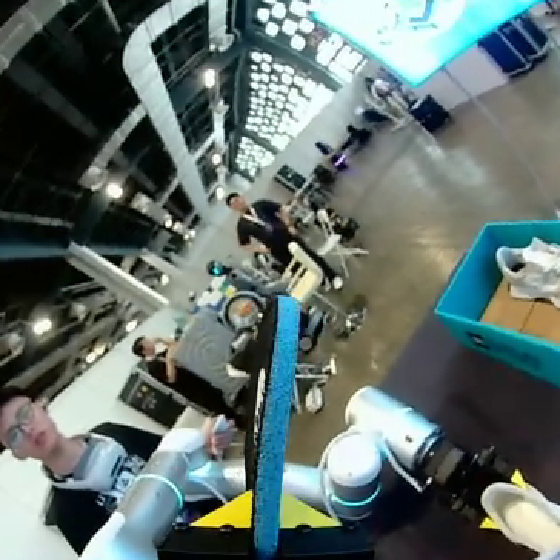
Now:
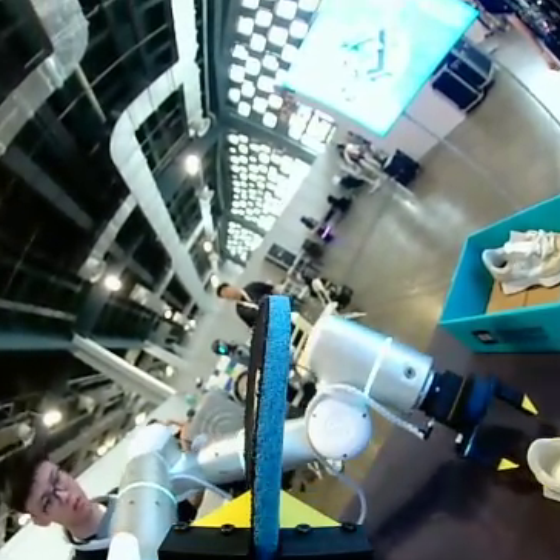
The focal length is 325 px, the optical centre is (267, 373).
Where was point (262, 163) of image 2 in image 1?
[283, 84]
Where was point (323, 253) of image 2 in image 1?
[335, 180]
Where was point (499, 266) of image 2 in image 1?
[512, 269]
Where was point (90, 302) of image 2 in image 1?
[89, 210]
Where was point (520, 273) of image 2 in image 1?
[533, 283]
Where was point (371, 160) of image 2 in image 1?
[399, 99]
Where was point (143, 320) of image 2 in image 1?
[143, 228]
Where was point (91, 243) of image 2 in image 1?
[94, 152]
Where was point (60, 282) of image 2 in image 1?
[60, 190]
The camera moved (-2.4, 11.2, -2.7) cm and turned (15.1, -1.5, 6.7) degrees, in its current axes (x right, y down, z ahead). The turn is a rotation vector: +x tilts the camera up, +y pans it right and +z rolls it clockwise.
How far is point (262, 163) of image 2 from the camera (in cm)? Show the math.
Match in image 1: (283, 84)
Lens distortion: too large to triangulate
Estimated depth ≈ 659.2 cm
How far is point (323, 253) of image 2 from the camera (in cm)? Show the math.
Match in image 1: (335, 180)
Lens distortion: too large to triangulate
Estimated depth ≈ 697.7 cm
